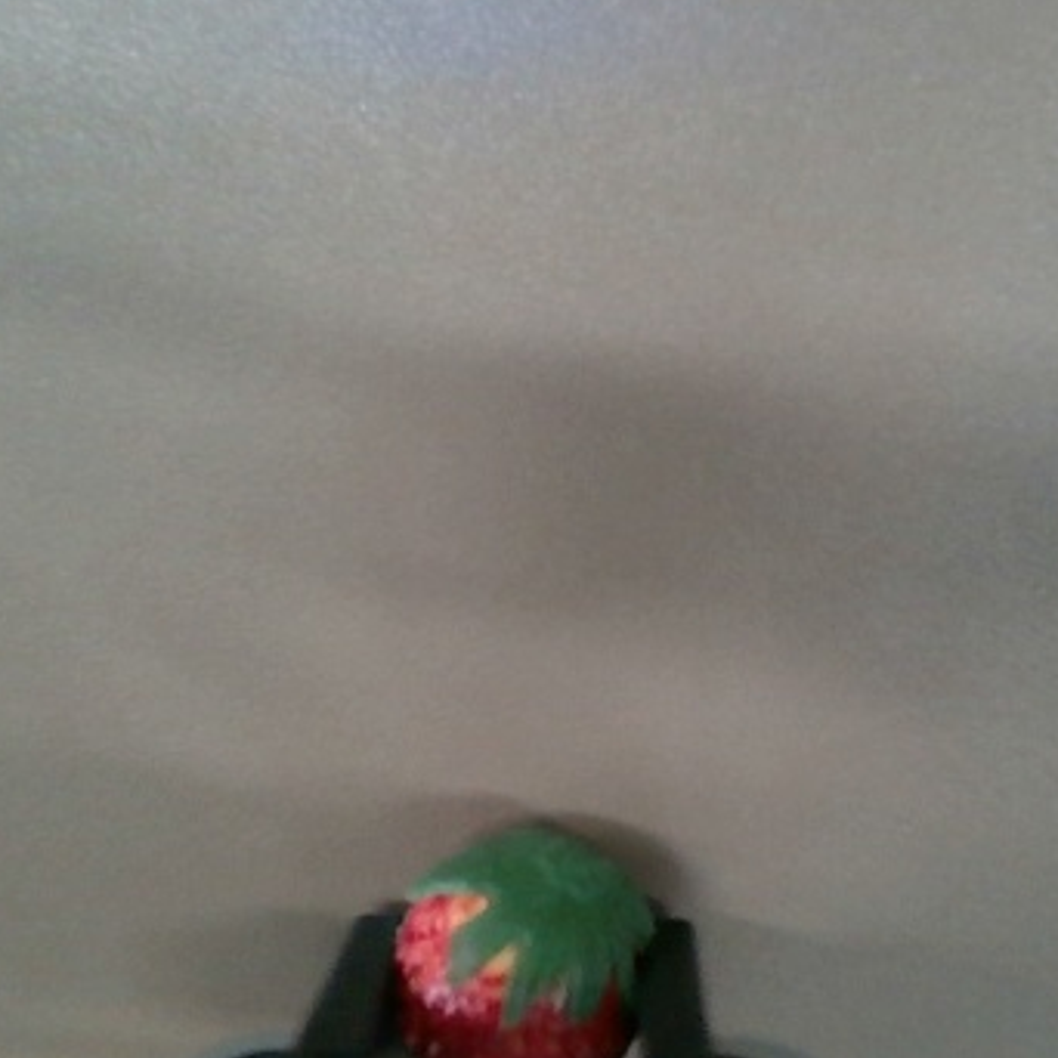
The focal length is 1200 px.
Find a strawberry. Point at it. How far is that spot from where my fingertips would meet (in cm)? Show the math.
Where the fingertips would meet: at (529, 991), depth ≈ 16.4 cm
Strawberry: at (521, 935), depth ≈ 13.7 cm
Forward = object depth − fingertip depth = 13.7 − 16.4 = -2.7 cm
Right of the fingertips ≈ 0.1 cm
Down from the fingertips ≈ -1.6 cm
Distance = √(forward² + right² + down²) = √((-2.7)² + 0.1² + (-1.6)²) = 3.1 cm
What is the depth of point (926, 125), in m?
0.132
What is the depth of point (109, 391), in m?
0.142
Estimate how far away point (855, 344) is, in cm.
13.8
